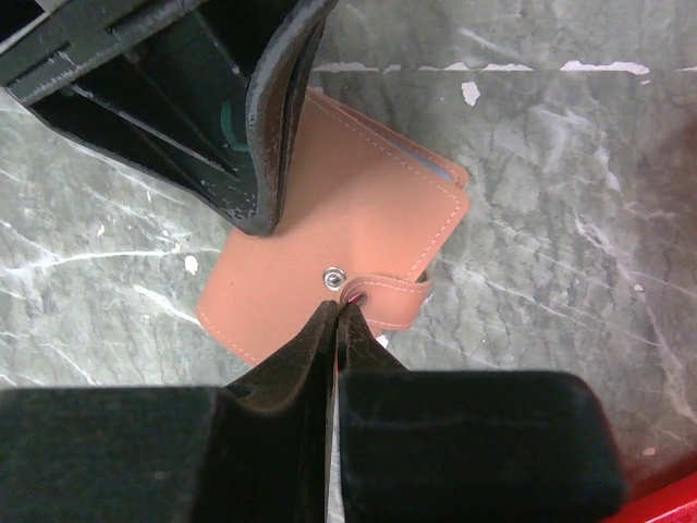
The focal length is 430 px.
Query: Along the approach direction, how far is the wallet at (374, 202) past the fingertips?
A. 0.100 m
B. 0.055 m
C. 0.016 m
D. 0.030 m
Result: D. 0.030 m
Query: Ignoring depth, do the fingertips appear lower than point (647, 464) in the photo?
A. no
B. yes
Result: A. no
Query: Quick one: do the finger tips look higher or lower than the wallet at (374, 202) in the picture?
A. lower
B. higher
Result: A. lower
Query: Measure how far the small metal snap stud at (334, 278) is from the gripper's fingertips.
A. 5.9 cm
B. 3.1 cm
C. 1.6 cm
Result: C. 1.6 cm
